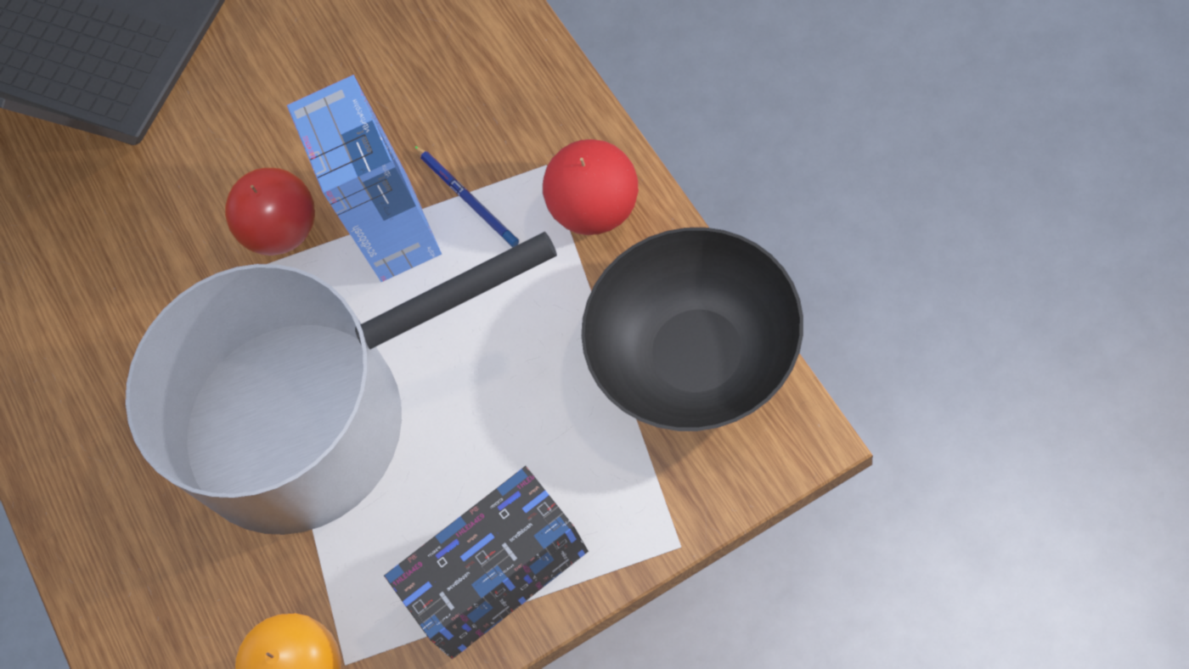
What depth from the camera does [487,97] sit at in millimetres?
1415

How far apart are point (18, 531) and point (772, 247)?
1.208m

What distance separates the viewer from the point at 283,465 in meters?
1.291

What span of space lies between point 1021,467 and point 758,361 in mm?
887

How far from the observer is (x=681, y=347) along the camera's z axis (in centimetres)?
128.0

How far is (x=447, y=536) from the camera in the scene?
3.837ft

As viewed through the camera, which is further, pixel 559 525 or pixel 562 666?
pixel 562 666

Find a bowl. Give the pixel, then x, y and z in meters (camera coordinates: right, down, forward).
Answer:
(692, 328), at (0.083, -0.005, 1.286)

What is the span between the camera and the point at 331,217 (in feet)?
4.554

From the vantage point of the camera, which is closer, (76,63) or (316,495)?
(316,495)

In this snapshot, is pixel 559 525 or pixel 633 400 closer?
pixel 559 525

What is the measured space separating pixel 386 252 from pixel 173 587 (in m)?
0.334

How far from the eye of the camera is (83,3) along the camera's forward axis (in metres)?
1.516

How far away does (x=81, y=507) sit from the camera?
130.9cm

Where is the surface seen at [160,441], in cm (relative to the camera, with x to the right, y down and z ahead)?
(-35.9, 8.9, 125.3)

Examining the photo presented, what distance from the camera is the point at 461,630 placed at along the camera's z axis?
1168 mm

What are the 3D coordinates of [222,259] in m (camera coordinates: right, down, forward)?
(-0.342, -0.069, 1.388)

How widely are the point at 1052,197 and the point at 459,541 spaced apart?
1306mm
